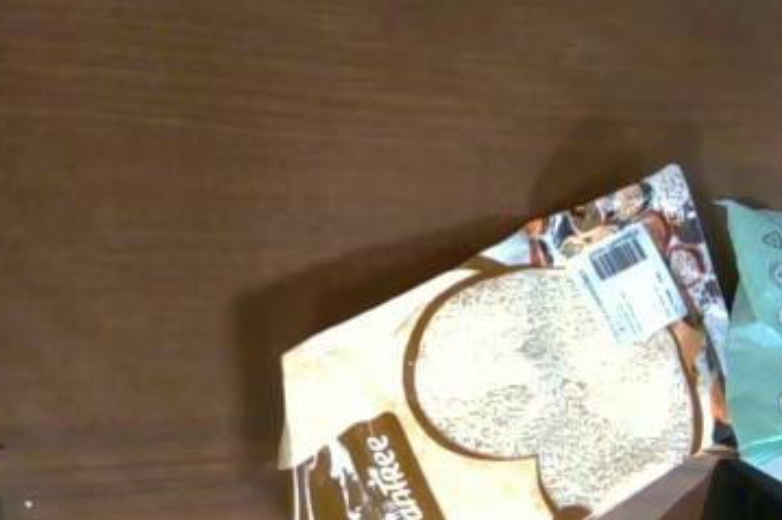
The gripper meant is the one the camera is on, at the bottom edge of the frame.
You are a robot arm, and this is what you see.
gripper has to go left to reach the barcode label at (613, 260)? Reply YES or NO.
NO
How far should the end effector advance along its axis to be level with the barcode label at (613, 260)?
0.227 metres
